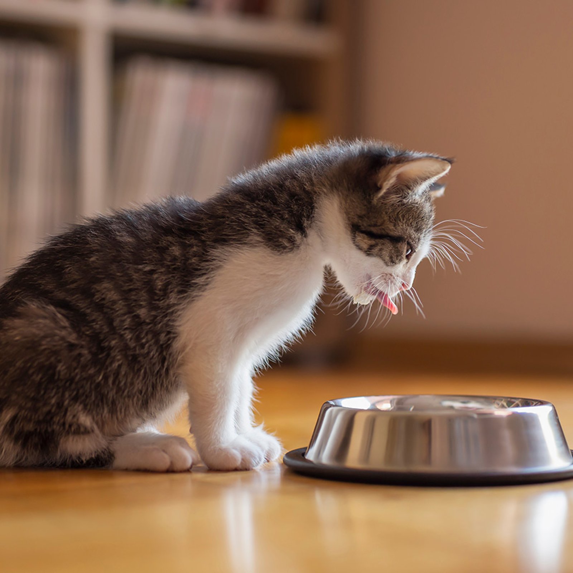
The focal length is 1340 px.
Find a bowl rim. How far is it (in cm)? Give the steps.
Pixel: (443, 411)
Edges: (322, 404), (554, 407)
Size in the image = √((554 - 322)² + (407 - 404)²) = 232 px
Actual size ≈ 13.0 cm
Depth = focal length · actual size / size in the image = 1340 · 13.0 / 232 = 75.1 cm
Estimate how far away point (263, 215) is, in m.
0.82
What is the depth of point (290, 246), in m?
0.81
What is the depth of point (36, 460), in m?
0.81
